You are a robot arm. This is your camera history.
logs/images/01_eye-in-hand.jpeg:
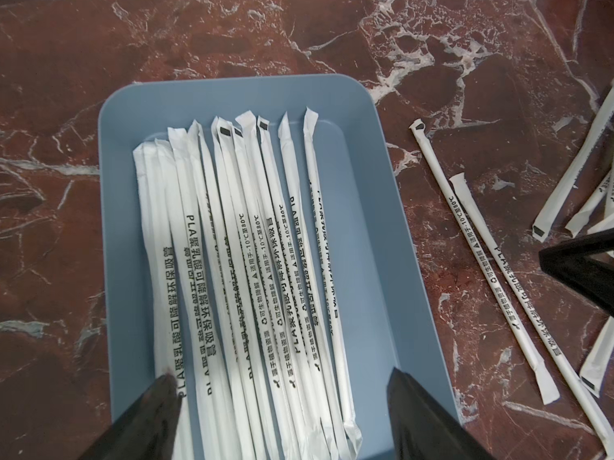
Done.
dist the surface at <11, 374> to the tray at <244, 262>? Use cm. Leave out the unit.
15.1
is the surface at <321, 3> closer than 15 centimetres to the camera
No
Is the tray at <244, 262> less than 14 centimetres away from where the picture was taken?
No
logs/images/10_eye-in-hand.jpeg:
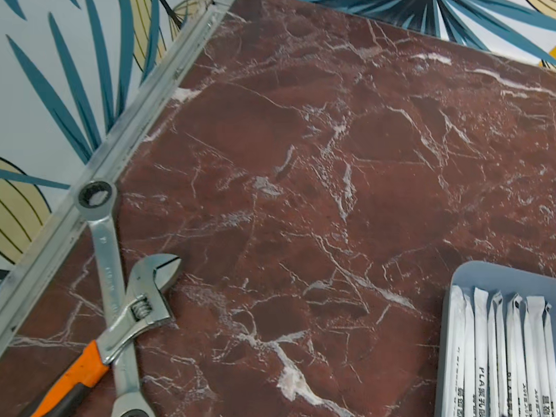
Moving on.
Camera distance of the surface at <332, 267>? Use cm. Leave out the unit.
31.8
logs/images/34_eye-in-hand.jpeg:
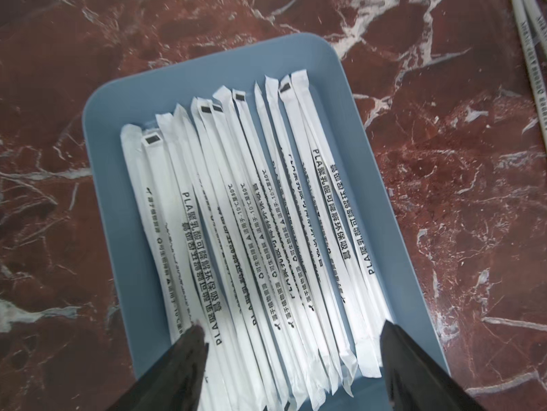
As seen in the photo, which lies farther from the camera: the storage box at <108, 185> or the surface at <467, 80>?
surface at <467, 80>
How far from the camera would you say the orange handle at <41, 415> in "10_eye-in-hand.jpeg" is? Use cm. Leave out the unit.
27.6
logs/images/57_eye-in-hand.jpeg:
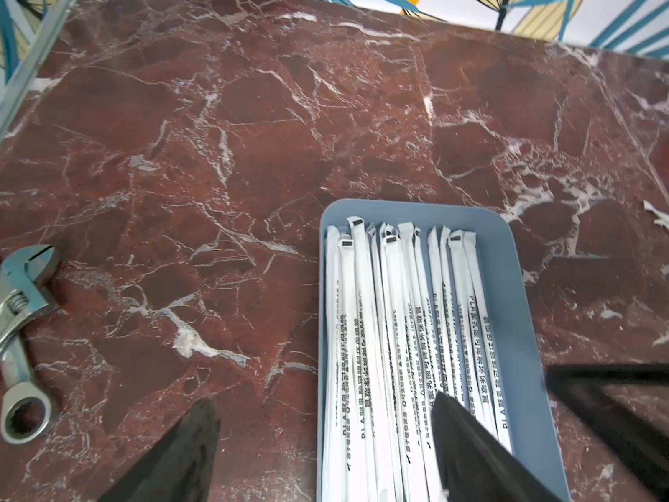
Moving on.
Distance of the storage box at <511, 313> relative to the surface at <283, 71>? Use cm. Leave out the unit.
36.0
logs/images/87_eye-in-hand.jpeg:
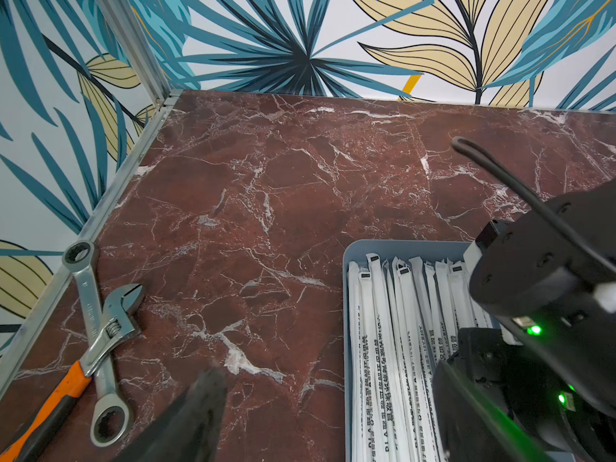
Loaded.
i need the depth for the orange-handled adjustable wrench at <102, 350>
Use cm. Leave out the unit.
28.3
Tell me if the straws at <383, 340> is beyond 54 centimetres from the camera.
No
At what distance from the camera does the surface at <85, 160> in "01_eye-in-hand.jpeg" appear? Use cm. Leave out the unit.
18.5
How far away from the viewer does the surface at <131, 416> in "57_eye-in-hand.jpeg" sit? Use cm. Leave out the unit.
21.7
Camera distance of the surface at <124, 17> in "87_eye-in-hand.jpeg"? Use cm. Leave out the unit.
45.6
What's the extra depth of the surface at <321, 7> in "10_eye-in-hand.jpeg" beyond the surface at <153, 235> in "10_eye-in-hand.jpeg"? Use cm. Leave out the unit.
15.0
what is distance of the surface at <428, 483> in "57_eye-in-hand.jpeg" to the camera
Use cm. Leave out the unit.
22.7
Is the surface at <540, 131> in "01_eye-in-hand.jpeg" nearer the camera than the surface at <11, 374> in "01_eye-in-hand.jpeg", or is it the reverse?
surface at <11, 374> in "01_eye-in-hand.jpeg"
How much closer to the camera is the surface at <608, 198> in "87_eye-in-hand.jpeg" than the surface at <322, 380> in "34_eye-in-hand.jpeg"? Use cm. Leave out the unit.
6.9
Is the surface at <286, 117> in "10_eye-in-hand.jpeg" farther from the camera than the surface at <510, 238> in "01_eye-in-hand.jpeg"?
Yes
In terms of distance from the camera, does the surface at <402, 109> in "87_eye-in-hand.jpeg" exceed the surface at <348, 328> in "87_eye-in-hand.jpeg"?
Yes
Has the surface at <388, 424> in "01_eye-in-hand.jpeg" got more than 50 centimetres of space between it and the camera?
No
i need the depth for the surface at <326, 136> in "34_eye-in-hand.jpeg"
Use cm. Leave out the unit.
19.9
